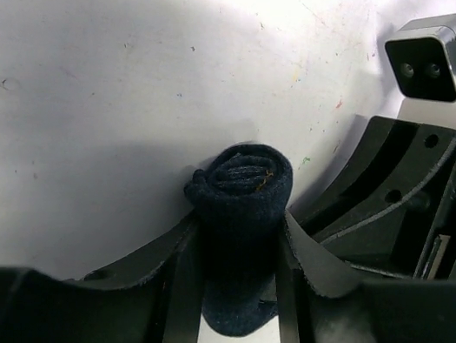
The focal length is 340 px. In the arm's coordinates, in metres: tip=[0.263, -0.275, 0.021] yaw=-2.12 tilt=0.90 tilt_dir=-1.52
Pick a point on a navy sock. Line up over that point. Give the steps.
Navy sock: pixel (240, 196)
Going straight down, the gripper lands at: (221, 201)
Error right in the image ≈ -0.012 m (measured in the arm's xy plane; from this camera angle, the point appears right of the landing spot)
Error up in the image ≈ 0.018 m
Image right, in the arm's axes = (cos(yaw), sin(yaw)) = (cos(-2.12), sin(-2.12)) = (-0.522, -0.853)
Image up, in the arm's axes = (-sin(yaw), cos(yaw)) = (0.853, -0.522)
Move = error right × image right + error up × image up = -0.012 × (-0.522, -0.853) + 0.018 × (0.853, -0.522) = (0.022, 0.001) m
Goal = tip + move = (0.263, -0.275) + (0.022, 0.001) = (0.285, -0.274) m
Length of the move = √(0.022² + 0.001²) = 0.022 m
Lined up already (within 0.02 m)? 0.022 ≥ 0.02, so no
